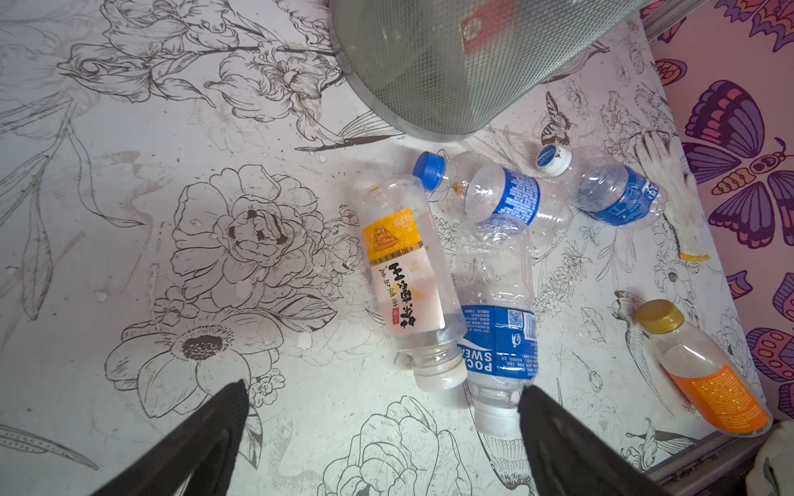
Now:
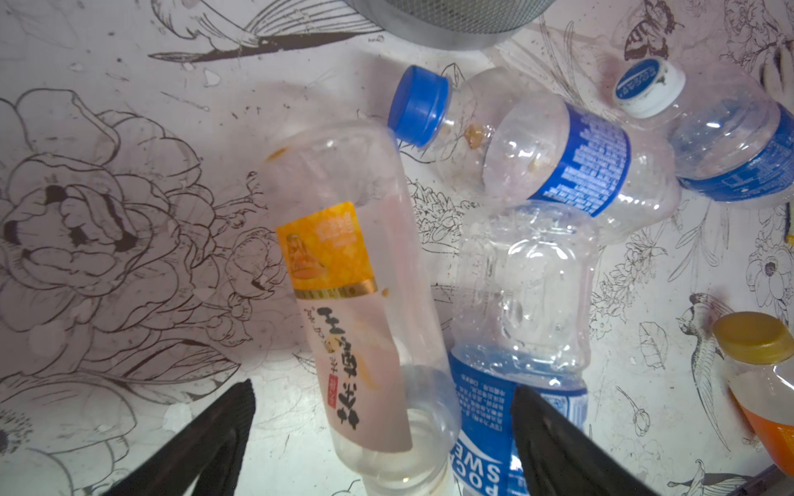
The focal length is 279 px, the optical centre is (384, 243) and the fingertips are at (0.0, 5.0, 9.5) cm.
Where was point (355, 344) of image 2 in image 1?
[410, 281]
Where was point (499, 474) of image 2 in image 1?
[491, 356]
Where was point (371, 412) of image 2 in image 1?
[422, 314]
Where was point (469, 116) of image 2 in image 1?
[454, 176]
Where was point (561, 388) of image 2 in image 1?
[518, 307]
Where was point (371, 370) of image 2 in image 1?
[421, 290]
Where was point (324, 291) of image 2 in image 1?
[395, 253]
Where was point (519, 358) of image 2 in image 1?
[494, 293]
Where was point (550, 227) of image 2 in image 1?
[503, 226]
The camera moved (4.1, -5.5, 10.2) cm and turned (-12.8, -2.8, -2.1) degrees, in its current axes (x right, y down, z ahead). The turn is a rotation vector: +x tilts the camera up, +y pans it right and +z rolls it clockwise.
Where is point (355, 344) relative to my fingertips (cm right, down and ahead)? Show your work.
Match in image 1: (410, 281)
Lens distortion: small
Corrected for the turn = (410, 281) rotated by (12.8, 2.8, 2.1) degrees = (423, 220)
Disparity in y = 220 - 344 = -124 px
Pixels from centre = 220 - 243 = -23 px
Depth = (focal length × move down - pixels from centre × move ahead) / disparity = (279 × (-5.5) - (-23) × 10.2) / (-124) = (-1534.5 - (-234.6)) / (-124) = -1299.9 / (-124) = 10.5 cm
Right of the camera ≈ -1.1 cm
Down from the camera ≈ 3.6 cm
Offset = (right, down, depth) - fingertips = (-1.1, 3.6, 10.5) - (0.0, 5.0, 9.5) = (-1.1, -1.4, 1.0) cm
Would the fingertips close on that exact spot? no
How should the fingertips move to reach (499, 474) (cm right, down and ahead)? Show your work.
Match in image 1: (491, 356)
Lens distortion: small
Corrected for the turn = (491, 356) rotated by (12.8, 2.8, 2.1) degrees = (497, 294)
Disparity in y = 294 - 474 = -180 px
Pixels from centre = 294 - 243 = 51 px
Depth = (focal length × move down - pixels from centre × move ahead) / disparity = (279 × (-5.5) - 51 × 10.2) / (-180) = (-1534.5 - 520.2) / (-180) = -2054.7 / (-180) = 11.4 cm
Right of the camera ≈ 4.8 cm
Down from the camera ≈ 8.9 cm
Offset = (right, down, depth) - fingertips = (4.8, 8.9, 11.4) - (0.0, 5.0, 9.5) = (4.8, 3.9, 1.9) cm
Would the fingertips close on that exact spot? no
